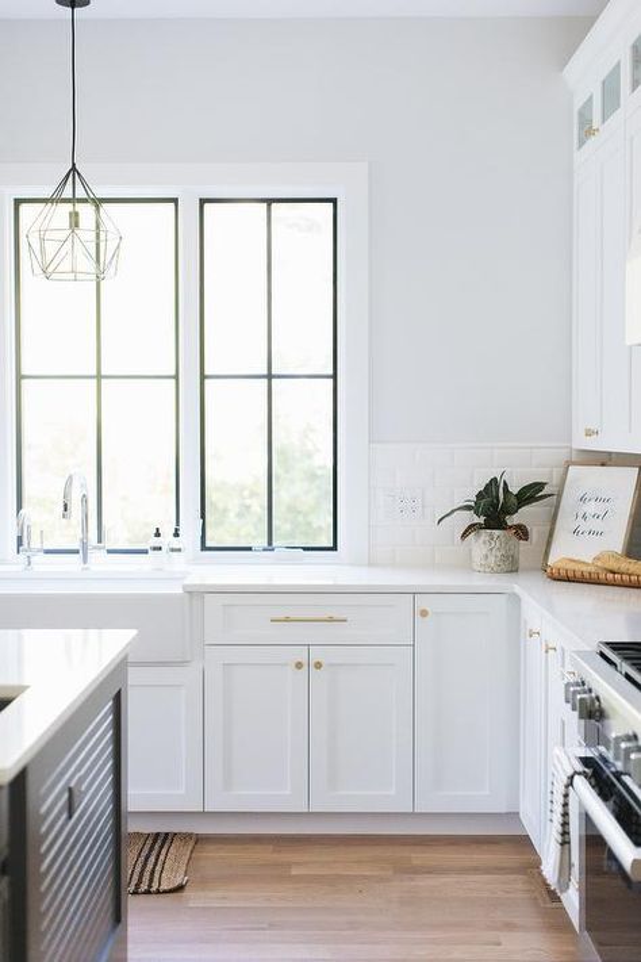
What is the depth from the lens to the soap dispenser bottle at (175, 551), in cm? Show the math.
Opposite edges: (175, 525), (176, 570)
True span parallel to the image plane ≈ 18.2 cm
Span in the image = √((176 − 175)² + (570 − 525)²) = 45 px
Focal length ≈ 1040 px
Depth = focal length × true span ÷ span in the image = 1040 × 18.2 ÷ 45 = 420.6 cm
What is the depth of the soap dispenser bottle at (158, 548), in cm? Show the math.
Opposite edges: (154, 528), (159, 570)
True span parallel to the image plane ≈ 17.1 cm
Span in the image = √((159 − 154)² + (570 − 528)²) = 42 px
Depth = focal length × true span ÷ span in the image = 1040 × 17.1 ÷ 42 = 423.4 cm
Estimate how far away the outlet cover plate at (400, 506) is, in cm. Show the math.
Opposite edges: (381, 504), (424, 504)
True span parallel to the image plane ≈ 17.4 cm
Span in the image = 424 − 381 = 43 px
Depth = focal length × true span ÷ span in the image = 1040 × 17.4 ÷ 43 = 420.8 cm
